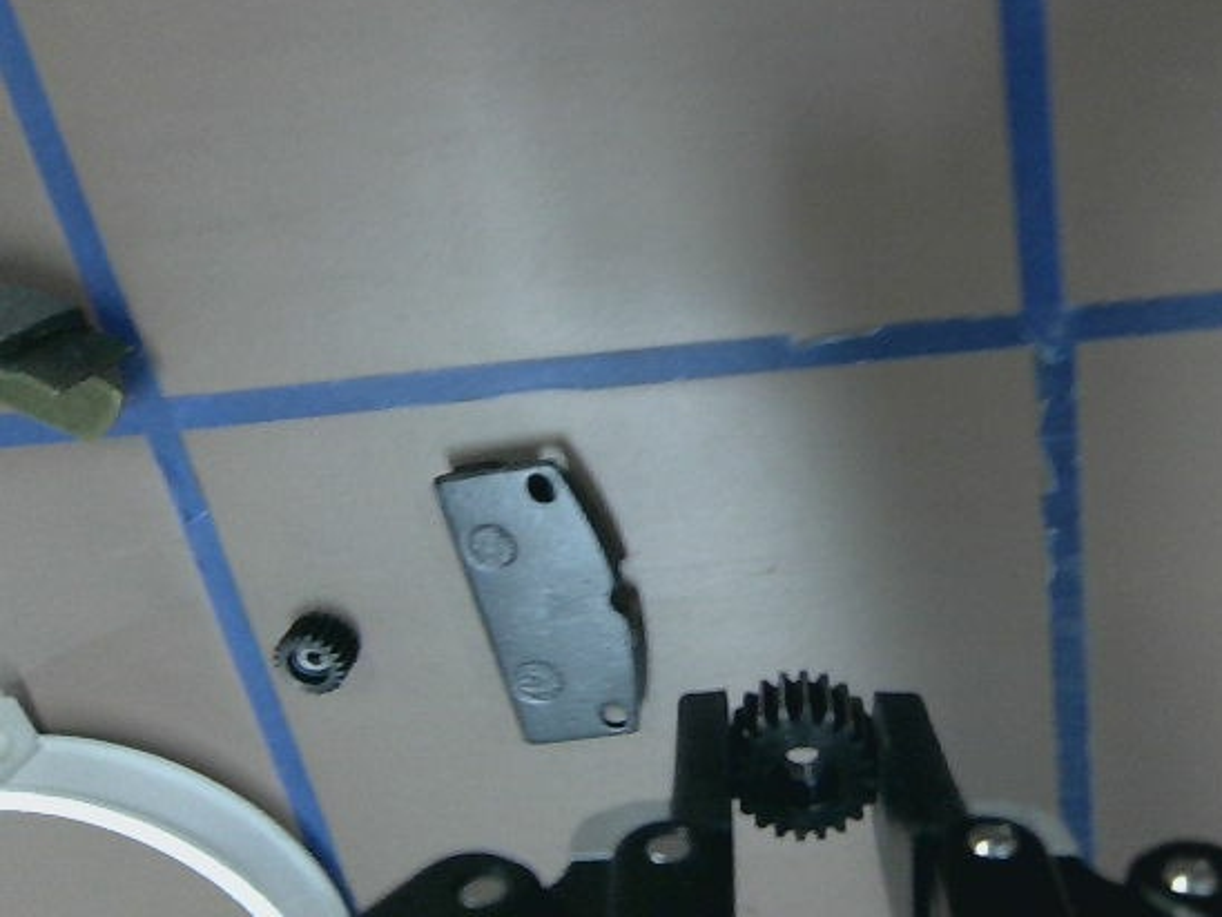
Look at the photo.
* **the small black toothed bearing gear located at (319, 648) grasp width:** 2.1 centimetres.
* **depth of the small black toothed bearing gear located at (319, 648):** 29.8 centimetres.
